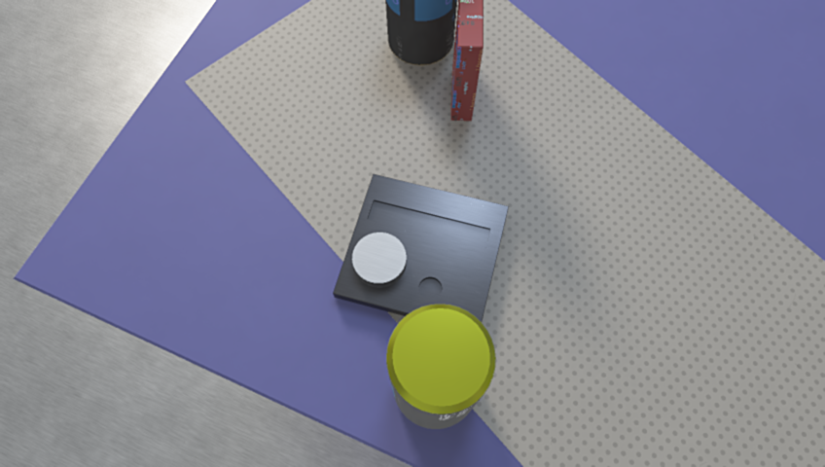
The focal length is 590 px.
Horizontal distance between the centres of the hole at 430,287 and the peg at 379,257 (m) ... 0.05
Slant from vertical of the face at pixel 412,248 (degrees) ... 90
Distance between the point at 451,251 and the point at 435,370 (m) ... 0.16
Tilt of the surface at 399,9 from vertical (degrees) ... 0
